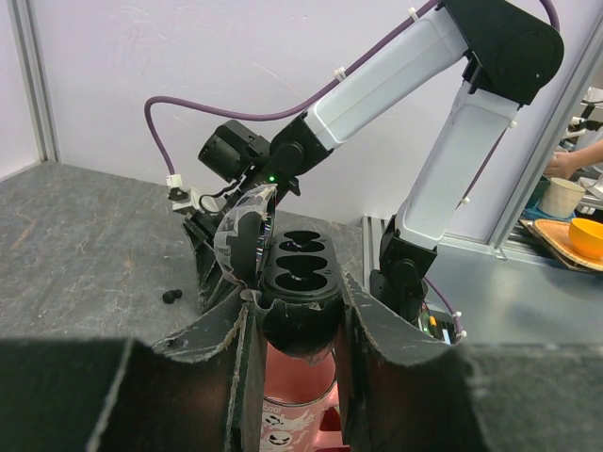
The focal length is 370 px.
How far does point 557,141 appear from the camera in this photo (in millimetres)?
691

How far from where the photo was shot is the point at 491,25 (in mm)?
332

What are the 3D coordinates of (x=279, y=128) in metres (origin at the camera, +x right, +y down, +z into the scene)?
(-0.056, -0.200, 0.748)

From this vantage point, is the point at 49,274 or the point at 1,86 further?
the point at 1,86

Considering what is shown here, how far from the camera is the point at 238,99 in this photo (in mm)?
731

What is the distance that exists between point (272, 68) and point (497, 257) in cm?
60.1

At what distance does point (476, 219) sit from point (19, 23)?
992 mm

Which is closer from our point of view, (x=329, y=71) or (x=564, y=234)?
(x=329, y=71)

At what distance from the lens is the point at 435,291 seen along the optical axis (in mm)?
621

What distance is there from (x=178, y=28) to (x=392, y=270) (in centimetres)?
58.8

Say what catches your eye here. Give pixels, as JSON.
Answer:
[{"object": "open black charging case", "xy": [301, 273]}]

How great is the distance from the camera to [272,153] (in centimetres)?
44.9

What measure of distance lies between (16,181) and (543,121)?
101.5 cm

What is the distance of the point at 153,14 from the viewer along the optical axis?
2.214 ft

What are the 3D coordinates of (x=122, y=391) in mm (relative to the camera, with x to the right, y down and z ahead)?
(-16, 14, 32)

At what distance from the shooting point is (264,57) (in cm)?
68.9

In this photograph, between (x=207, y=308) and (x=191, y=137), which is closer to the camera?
(x=207, y=308)

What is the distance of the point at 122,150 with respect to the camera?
2.660ft
